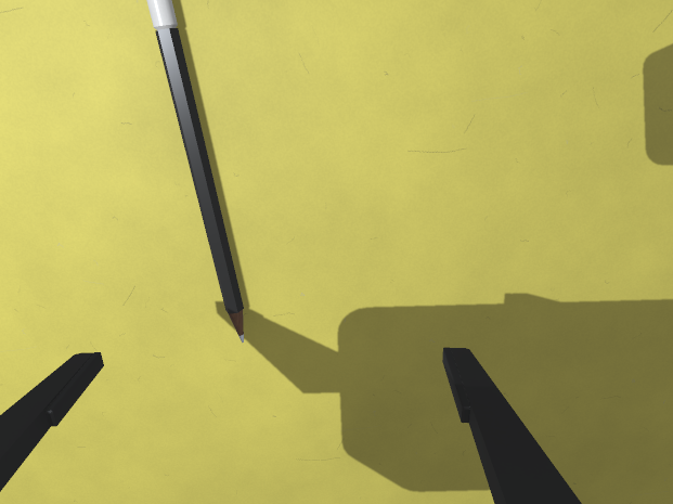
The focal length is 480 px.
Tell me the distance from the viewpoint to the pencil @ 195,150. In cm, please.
16.8

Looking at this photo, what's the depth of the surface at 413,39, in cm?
16.2

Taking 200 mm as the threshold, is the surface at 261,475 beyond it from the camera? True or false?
true

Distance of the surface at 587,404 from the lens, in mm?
224

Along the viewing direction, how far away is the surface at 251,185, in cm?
18.0

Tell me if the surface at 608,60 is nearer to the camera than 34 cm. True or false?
true

